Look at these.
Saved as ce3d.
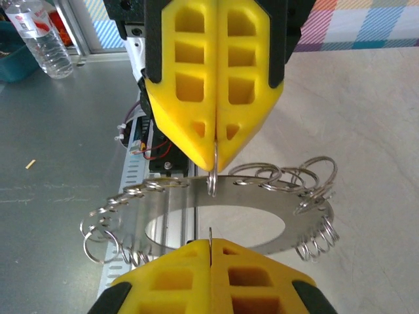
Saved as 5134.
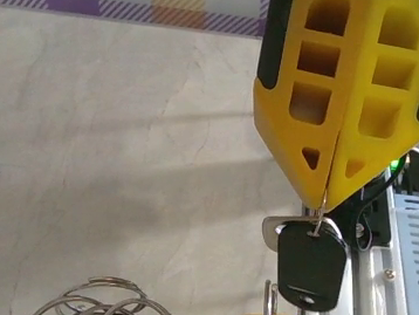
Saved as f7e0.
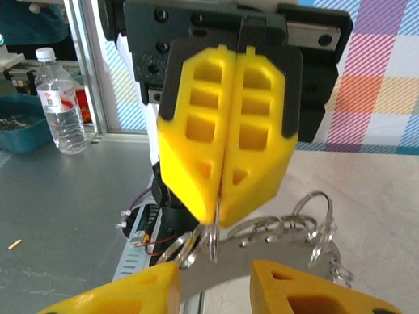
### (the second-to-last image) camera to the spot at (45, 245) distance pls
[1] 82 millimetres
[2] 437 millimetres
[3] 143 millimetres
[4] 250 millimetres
[2] 437 millimetres

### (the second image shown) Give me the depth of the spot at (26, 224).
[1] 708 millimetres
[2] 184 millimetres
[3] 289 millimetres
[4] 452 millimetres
[4] 452 millimetres

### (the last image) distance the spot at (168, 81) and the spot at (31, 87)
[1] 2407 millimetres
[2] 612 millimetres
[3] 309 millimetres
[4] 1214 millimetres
[4] 1214 millimetres

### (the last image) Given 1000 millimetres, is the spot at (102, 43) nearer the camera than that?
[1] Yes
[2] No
[1] Yes

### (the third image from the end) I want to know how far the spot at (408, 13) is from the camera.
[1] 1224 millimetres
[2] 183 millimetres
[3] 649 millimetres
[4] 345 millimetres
[3] 649 millimetres

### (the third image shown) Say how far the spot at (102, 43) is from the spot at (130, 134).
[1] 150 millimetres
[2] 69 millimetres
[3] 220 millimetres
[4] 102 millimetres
[3] 220 millimetres

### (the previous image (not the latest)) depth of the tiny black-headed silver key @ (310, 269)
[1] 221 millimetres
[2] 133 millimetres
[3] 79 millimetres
[2] 133 millimetres

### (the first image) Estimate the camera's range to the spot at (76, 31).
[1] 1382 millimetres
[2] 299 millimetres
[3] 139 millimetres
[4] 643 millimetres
[4] 643 millimetres

